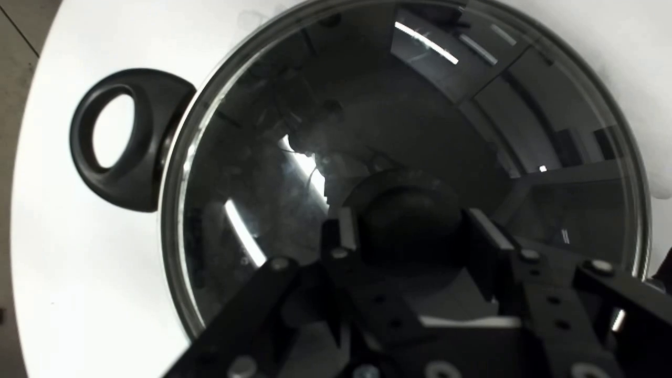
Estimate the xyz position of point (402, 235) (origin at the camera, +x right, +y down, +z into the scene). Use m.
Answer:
(0.026, 0.018, 0.154)

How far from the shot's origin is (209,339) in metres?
0.090

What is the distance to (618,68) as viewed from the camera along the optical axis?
289 mm

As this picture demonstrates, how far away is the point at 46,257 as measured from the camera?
33.7 centimetres

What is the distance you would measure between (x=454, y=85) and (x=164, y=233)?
176 millimetres

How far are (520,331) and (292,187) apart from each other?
139 millimetres

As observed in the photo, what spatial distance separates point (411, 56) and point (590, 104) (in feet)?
0.315

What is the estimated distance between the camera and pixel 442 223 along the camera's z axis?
0.154 metres

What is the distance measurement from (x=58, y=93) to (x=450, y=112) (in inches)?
12.97

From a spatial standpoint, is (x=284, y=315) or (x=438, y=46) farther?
(x=438, y=46)

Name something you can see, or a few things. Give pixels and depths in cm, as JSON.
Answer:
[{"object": "lid", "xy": [388, 121], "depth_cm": 20.8}, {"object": "knob", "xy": [409, 215], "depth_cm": 15.3}]

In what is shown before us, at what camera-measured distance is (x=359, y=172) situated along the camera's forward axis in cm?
20.6

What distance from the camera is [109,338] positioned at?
1.095ft

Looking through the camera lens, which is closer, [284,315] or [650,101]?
[284,315]

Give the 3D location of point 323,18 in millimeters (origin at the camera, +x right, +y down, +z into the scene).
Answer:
(-8, -92, 205)

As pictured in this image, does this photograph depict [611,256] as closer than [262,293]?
No

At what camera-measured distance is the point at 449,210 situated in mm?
155

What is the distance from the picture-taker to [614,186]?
200mm
